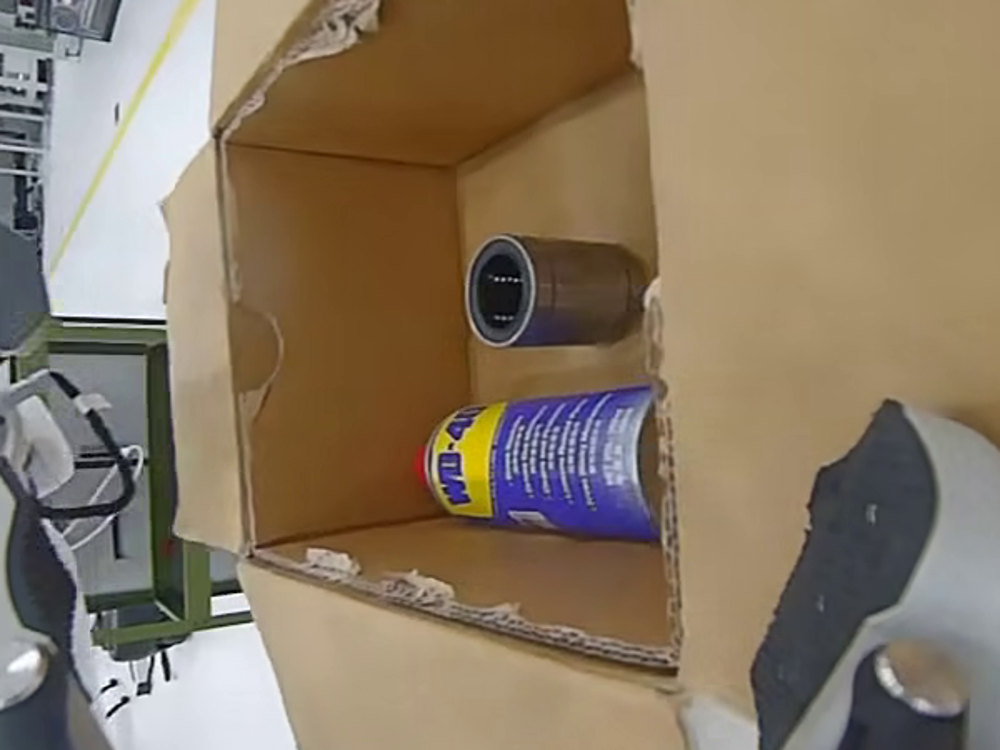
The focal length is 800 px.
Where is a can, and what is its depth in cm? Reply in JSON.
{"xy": [575, 465], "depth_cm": 33.1}
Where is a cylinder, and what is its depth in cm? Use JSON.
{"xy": [530, 289], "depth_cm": 34.1}
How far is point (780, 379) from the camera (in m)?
0.153
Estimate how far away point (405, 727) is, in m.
0.296
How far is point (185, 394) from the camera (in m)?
0.498
